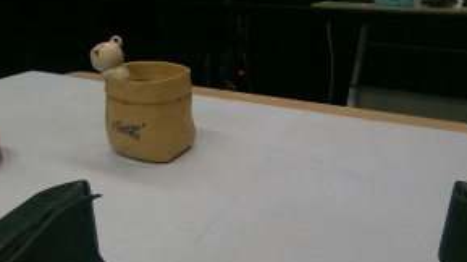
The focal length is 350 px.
Seen from the camera, the tan pouch located at x=149, y=112 lies at a depth of 11.8 inches.
Measured across, the tan pouch located at x=149, y=112 comes to 3.0 inches.
